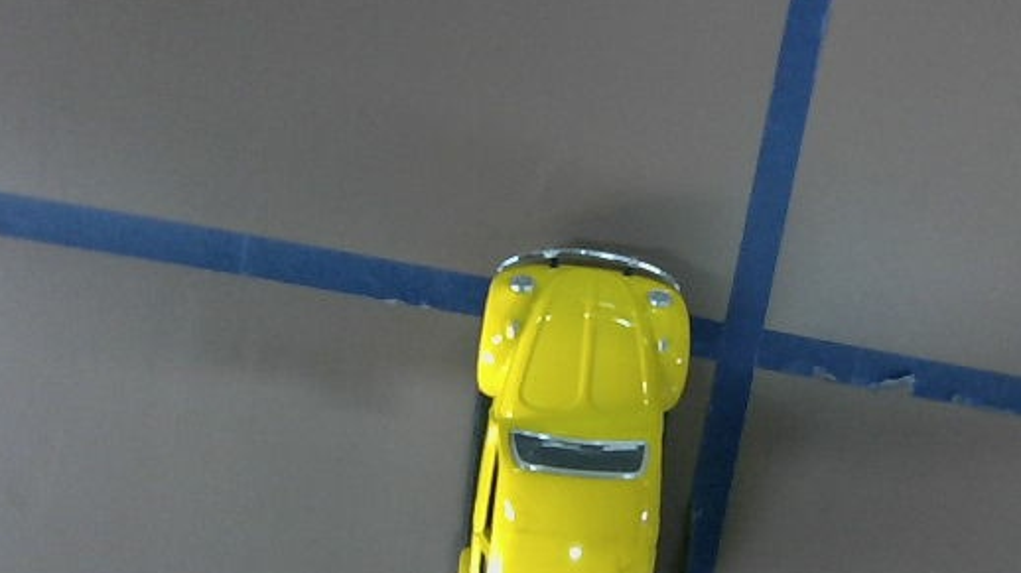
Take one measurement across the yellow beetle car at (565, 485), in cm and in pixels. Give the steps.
Actual span ≈ 4.0 cm
Edge pixels: (477, 475), (659, 497)
Span in pixels = √((659 − 477)² + (497 − 475)²) = 183 px
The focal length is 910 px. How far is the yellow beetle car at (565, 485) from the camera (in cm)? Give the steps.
Depth = focal length × actual span ÷ span in pixels = 910 × 4.0 ÷ 183 = 19.9 cm
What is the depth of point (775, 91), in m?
0.22
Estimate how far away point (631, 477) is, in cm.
19.1
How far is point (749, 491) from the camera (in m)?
0.23
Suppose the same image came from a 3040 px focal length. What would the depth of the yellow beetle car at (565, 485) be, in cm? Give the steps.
Depth = focal length × actual span ÷ span in pixels = 3040 × 4.0 ÷ 183 = 66.4 cm
